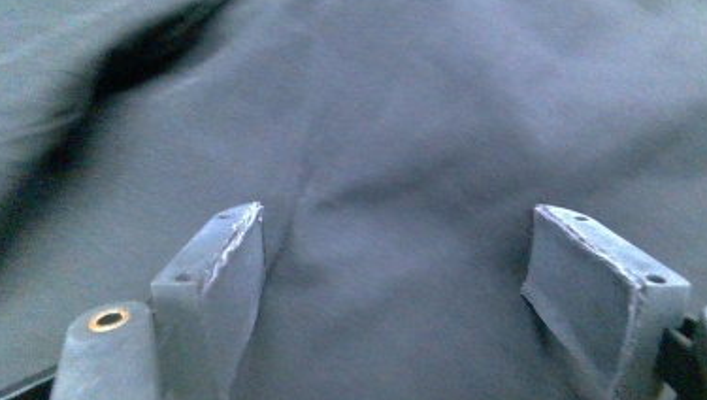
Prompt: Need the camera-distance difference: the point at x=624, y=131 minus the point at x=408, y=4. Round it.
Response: -4 cm

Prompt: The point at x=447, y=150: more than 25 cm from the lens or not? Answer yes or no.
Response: no

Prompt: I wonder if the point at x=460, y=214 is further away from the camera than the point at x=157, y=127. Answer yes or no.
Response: no

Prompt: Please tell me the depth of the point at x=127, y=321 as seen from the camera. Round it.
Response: 6 cm

